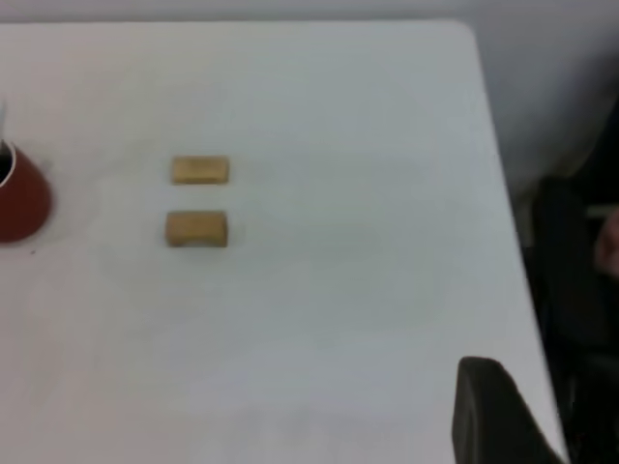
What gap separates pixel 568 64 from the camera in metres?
0.857

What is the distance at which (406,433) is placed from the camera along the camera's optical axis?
53.8cm

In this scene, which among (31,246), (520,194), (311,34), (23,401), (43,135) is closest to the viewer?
(23,401)

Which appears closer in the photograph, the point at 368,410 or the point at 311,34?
the point at 368,410

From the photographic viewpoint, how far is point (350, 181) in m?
0.669

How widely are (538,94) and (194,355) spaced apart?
0.667 m

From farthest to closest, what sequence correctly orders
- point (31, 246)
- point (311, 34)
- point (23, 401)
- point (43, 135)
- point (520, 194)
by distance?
point (520, 194)
point (311, 34)
point (43, 135)
point (31, 246)
point (23, 401)

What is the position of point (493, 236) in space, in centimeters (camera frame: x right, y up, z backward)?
(20.4, 0.1, -63.8)

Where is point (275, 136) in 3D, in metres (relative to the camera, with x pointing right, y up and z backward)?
(-0.035, 0.119, -0.696)

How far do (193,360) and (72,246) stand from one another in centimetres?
18.5

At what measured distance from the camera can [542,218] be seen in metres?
0.781

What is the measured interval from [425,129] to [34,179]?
439mm

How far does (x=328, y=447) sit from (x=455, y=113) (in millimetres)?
420

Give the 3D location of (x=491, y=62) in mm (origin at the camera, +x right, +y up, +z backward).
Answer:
(270, 253, -856)

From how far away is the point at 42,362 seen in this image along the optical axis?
0.565m

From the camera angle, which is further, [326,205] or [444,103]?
[444,103]

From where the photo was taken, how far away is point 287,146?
69.0 cm

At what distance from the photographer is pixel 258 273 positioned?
61.2cm

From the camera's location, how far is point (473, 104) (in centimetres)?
72.4

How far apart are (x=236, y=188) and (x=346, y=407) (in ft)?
0.881

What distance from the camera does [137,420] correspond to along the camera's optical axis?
54.0 centimetres

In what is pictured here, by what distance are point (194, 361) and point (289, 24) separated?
462mm
